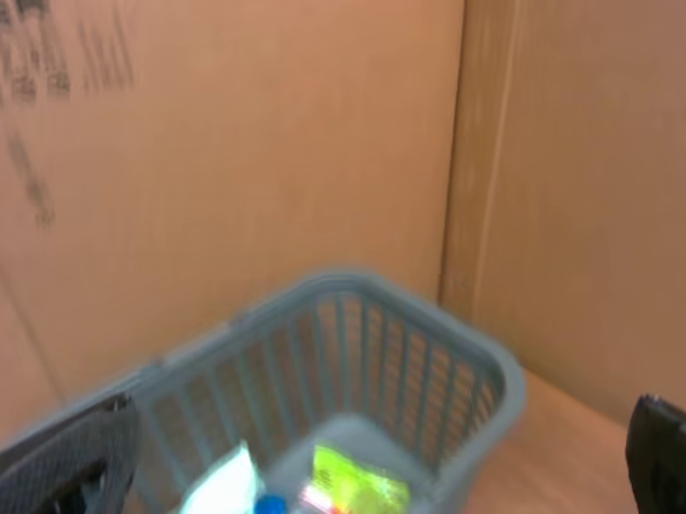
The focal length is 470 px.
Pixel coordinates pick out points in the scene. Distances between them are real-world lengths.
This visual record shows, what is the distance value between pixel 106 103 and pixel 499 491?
2.129ft

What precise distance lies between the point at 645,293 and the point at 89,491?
0.690 m

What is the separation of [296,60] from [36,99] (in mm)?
252

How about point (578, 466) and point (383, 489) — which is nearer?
point (383, 489)

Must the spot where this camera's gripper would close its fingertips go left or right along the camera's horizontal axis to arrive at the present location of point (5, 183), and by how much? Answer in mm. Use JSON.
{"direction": "left", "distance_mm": 270}

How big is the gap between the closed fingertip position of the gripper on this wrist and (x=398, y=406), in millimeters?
541

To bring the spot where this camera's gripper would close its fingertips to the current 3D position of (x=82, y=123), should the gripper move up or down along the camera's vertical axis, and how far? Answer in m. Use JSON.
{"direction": "up", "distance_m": 0.145}

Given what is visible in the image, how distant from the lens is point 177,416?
0.505 metres

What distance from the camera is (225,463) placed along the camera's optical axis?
0.574 meters

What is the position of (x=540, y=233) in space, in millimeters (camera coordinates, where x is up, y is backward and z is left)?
(37, -700, -308)

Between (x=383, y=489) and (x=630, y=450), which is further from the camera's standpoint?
(x=383, y=489)

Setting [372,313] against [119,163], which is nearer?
[119,163]

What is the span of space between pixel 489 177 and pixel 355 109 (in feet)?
0.878

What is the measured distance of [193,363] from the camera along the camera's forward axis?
0.494 meters

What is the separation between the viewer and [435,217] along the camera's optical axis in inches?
33.18

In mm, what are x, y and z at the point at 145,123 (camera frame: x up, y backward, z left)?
(121, -435, 179)

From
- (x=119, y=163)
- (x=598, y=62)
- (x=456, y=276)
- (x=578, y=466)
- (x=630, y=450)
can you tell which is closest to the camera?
(x=630, y=450)

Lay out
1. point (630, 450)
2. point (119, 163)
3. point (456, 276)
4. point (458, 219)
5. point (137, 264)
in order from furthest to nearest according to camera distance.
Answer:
point (456, 276), point (458, 219), point (137, 264), point (119, 163), point (630, 450)

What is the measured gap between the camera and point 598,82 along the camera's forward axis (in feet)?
1.814

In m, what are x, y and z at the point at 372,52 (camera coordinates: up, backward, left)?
(0.259, -0.585, -0.038)

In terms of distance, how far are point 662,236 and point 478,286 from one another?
1.111 feet

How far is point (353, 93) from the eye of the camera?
0.592m

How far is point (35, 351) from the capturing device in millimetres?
450

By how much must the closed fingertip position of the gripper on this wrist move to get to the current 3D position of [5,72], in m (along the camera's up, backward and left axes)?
(0.169, -0.259, 0.251)

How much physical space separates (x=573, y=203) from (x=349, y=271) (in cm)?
33.8

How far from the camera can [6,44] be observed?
1.144ft

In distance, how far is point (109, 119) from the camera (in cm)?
41.3
